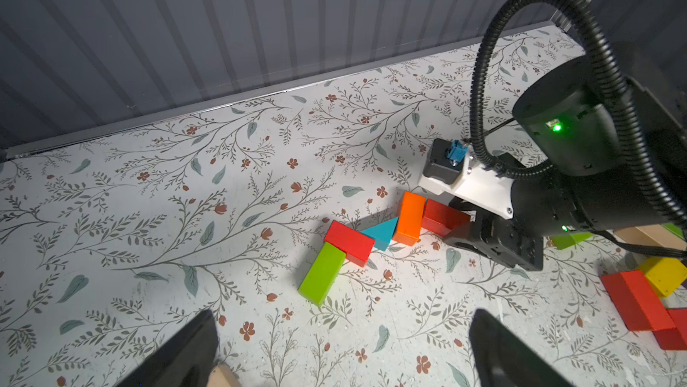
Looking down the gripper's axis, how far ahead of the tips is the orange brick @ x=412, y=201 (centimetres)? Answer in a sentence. The forward offset of the orange brick @ x=412, y=201 from the gripper's fingertips along the gripper's pointing direction is 23.3 cm.
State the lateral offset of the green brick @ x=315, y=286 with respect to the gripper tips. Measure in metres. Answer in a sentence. Lining my fingers up with the green brick @ x=315, y=286 takes a sideways move of 0.029 m to the left.
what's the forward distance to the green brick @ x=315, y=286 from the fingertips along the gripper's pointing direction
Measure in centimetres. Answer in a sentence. The forward distance from the fingertips along the approach axis to the green brick @ x=315, y=286 is 14.2 cm.
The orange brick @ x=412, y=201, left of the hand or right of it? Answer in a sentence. To reach the orange brick @ x=412, y=201, the hand has to go right.
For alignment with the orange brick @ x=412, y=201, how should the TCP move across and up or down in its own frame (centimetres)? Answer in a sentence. Aligning the claw with the orange brick @ x=412, y=201 in gripper coordinates takes 9.5 cm to the right and 9.9 cm down.
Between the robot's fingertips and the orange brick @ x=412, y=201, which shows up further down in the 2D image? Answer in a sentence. The robot's fingertips are further down in the 2D image.
